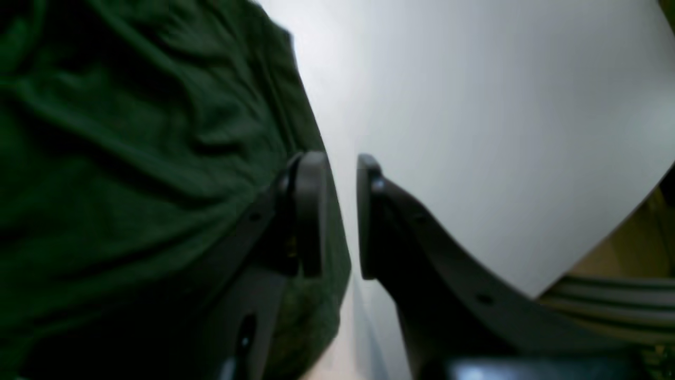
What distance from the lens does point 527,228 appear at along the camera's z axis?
9.82 inches

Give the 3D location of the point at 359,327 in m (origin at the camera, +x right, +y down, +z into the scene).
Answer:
(0.014, 0.086, 0.181)

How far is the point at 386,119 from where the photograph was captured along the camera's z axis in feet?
0.70

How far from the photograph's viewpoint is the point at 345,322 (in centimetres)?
17.8

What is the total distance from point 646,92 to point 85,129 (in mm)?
598

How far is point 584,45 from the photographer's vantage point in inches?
13.25

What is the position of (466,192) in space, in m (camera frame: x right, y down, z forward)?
(0.104, 0.002, 0.232)

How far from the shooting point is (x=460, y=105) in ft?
0.80

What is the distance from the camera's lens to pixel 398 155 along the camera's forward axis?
0.699ft

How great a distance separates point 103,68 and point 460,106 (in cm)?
24.8

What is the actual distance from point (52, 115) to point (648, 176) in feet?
1.80

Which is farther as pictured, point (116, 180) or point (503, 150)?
point (503, 150)

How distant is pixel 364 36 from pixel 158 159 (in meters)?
0.16

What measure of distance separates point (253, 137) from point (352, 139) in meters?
0.07

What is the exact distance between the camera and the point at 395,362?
0.609 feet

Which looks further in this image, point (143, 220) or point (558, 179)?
point (558, 179)

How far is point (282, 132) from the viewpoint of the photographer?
186mm

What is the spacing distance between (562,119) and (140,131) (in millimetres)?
370

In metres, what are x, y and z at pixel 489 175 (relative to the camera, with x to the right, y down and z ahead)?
(0.128, -0.013, 0.244)

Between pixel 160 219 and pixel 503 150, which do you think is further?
pixel 503 150

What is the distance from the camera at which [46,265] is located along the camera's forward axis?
0.442ft
